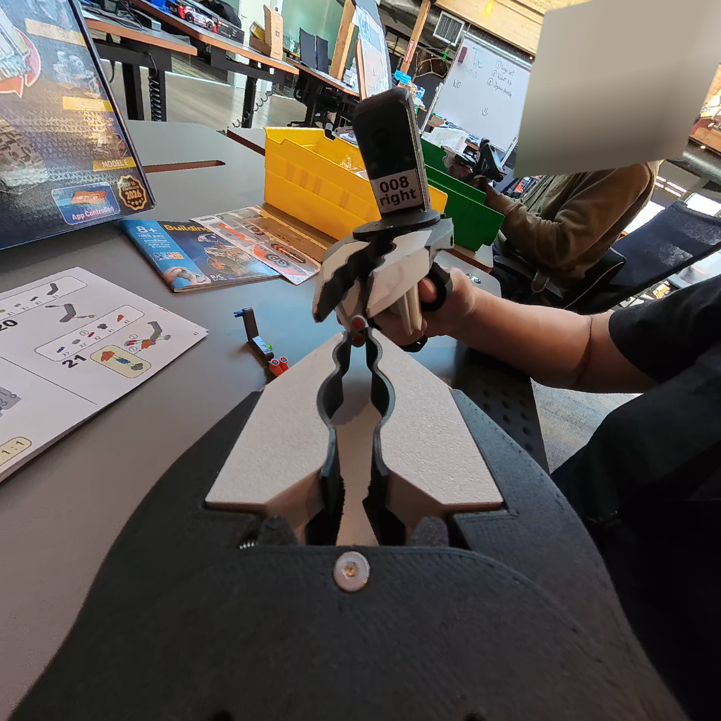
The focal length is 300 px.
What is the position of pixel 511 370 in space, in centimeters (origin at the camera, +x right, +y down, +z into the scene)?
(19.1, 1.3, 38.3)

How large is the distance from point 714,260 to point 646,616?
562.9 centimetres

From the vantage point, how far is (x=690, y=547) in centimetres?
18.2

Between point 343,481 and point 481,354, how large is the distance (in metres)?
0.252

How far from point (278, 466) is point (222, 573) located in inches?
0.96

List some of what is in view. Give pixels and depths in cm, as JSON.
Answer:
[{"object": "dark table", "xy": [218, 296], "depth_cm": 30.6}, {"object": "open instruction booklet", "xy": [78, 351], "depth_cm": 21.2}]

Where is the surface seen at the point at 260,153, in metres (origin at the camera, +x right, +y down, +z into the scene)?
(-0.228, -0.469, 0.686)

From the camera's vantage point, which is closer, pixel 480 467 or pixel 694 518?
pixel 480 467

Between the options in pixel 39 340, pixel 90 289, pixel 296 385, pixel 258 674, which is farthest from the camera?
pixel 90 289

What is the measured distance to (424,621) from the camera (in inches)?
1.76

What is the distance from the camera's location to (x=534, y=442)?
0.295 m

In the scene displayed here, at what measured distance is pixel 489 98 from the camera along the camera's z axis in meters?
2.939

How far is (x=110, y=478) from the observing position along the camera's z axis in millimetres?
169

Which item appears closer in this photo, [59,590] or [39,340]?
[59,590]

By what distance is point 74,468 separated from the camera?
0.546ft

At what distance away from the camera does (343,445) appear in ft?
0.783

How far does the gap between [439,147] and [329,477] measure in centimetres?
171.3

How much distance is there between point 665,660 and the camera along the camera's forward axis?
16.5 centimetres
